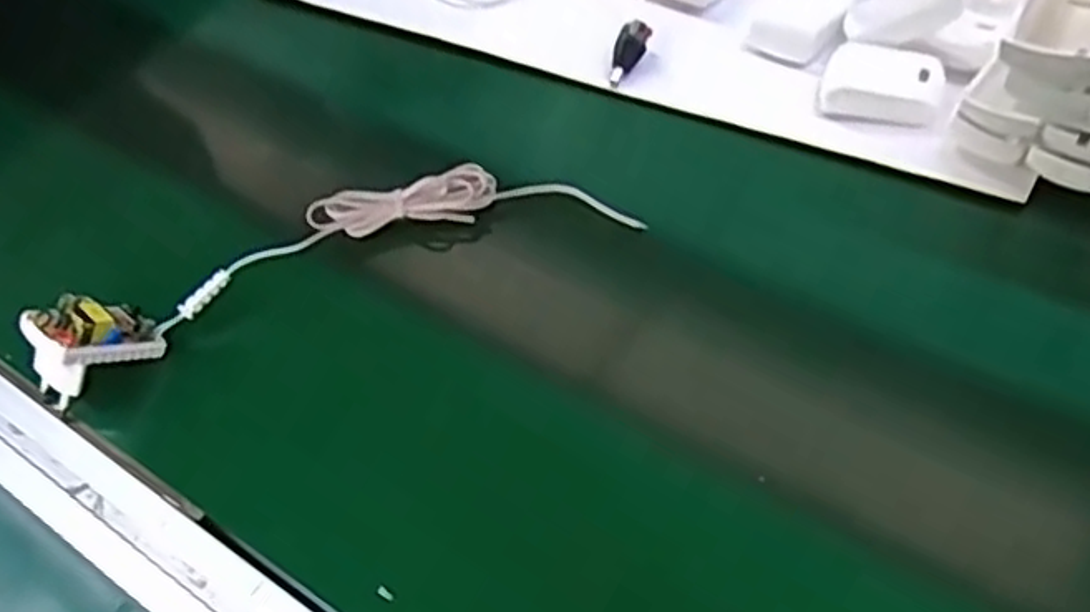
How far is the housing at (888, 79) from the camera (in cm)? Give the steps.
Edges: (821, 78), (944, 93)
Physical size ≈ 6.7 cm
Size in the image = √((944 − 821)² + (93 − 78)²) = 124 px
Focal length ≈ 960 px
Distance from the camera = focal length × physical size ÷ size in the image = 960 × 6.7 ÷ 124 = 51.9 cm
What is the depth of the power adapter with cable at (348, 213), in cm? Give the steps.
Edges: (32, 367), (589, 193)
Physical size ≈ 30.1 cm
Size in the image = √((589 − 32)² + (367 − 193)²) = 584 px
Distance from the camera = focal length × physical size ÷ size in the image = 960 × 30.1 ÷ 584 = 49.5 cm
